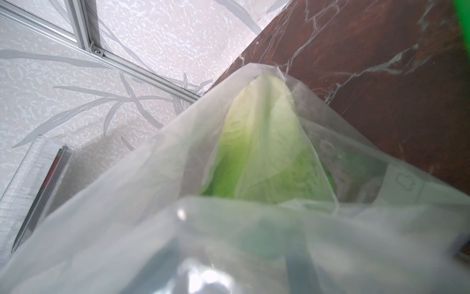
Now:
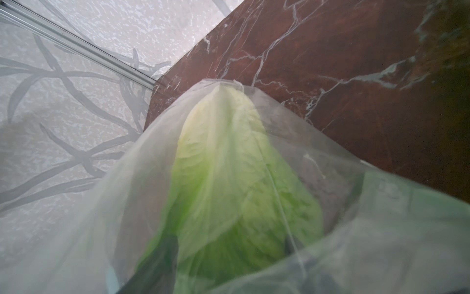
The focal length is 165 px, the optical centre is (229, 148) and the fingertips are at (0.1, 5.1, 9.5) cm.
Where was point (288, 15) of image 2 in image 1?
[309, 26]
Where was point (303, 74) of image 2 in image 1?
[321, 73]
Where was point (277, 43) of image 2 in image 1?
[300, 51]
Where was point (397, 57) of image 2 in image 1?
[402, 46]
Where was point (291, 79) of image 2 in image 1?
[311, 79]
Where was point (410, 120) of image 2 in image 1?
[413, 99]
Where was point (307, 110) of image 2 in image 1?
[325, 102]
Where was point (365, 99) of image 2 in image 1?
[375, 86]
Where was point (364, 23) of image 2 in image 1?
[374, 22]
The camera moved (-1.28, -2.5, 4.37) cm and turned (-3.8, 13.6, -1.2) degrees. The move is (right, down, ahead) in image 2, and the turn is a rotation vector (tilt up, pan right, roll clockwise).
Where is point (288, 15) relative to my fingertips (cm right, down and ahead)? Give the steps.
Match in image 1: (309, 26)
Lens distortion: small
With the camera's turn undone = (309, 26) rotated by (3.8, -13.6, 1.2) degrees = (270, 21)
Disparity in x = 270 - 288 = -18 px
Pixels from centre = 270 - 229 = 41 px
Depth = (focal length × move right - pixels from centre × move ahead) / disparity = (165 × (-1.28) - 41 × 4.37) / (-18) = (-211.2 - 179.17) / (-18) = -390.37 / (-18) = 21.7 cm
Right of the camera ≈ 7.7 cm
Down from the camera ≈ -16.3 cm
From the fingertips = (right, down, depth) - fingertips = (7.7, -16.3, 21.7) - (0.1, 5.1, 9.5) = (7.6, -21.4, 12.2) cm
Between the fingers? no
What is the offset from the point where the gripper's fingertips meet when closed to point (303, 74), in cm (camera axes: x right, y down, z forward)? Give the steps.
Match in image 1: (321, 73)
Lens distortion: small
With the camera's turn undone = (321, 73) rotated by (3.8, -13.6, 1.2) degrees = (278, 69)
Disparity in x = 278 - 303 = -25 px
Pixels from centre = 278 - 229 = 49 px
Depth = (focal length × move right - pixels from centre × move ahead) / disparity = (165 × (-1.28) - 49 × 4.37) / (-25) = (-211.2 - 214.13) / (-25) = -425.33 / (-25) = 17.0 cm
Right of the camera ≈ 7.6 cm
Down from the camera ≈ -7.1 cm
From the fingertips = (right, down, depth) - fingertips = (7.6, -7.1, 17.0) - (0.1, 5.1, 9.5) = (7.5, -12.2, 7.5) cm
Between the fingers? no
